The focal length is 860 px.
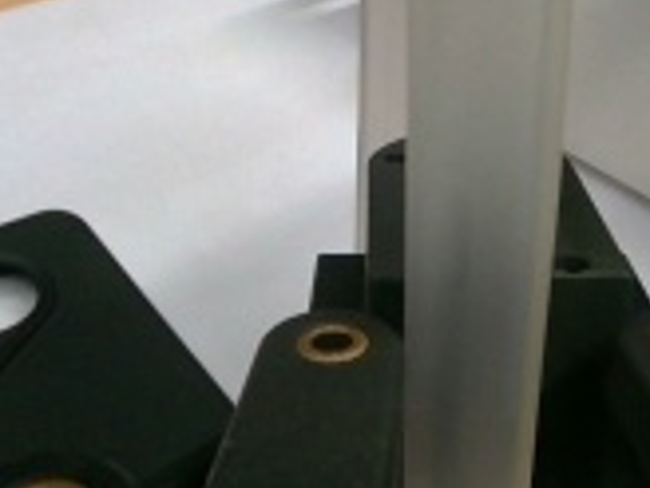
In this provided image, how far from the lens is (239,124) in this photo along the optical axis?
0.367 metres

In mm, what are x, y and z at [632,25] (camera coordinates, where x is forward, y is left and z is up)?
(323, -120, 85)

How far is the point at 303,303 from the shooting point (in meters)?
0.294

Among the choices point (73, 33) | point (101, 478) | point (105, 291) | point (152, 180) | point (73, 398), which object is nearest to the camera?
point (101, 478)

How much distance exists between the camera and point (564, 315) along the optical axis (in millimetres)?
82

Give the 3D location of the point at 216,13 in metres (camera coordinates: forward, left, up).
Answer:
(0.437, 0.055, 0.118)

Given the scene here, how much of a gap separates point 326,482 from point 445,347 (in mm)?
19

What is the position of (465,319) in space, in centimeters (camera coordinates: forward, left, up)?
(7.2, -1.2, -0.6)

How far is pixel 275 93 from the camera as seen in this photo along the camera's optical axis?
15.30 inches

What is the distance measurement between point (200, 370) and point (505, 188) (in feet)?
0.653

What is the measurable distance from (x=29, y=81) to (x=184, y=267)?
0.131 m

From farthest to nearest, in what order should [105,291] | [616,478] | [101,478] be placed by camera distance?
1. [105,291]
2. [616,478]
3. [101,478]

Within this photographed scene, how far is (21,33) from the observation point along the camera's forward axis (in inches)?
15.72

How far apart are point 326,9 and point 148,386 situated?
272 millimetres

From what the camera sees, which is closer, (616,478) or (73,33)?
(616,478)

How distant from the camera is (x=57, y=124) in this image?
0.351 meters

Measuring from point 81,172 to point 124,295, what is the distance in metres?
0.078

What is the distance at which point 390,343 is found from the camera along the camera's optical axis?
0.075 metres

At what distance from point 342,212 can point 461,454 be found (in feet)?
0.842

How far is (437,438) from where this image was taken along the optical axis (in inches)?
3.03

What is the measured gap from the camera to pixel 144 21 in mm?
422

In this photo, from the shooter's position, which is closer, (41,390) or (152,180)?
(41,390)

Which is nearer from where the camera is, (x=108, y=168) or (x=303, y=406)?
(x=303, y=406)
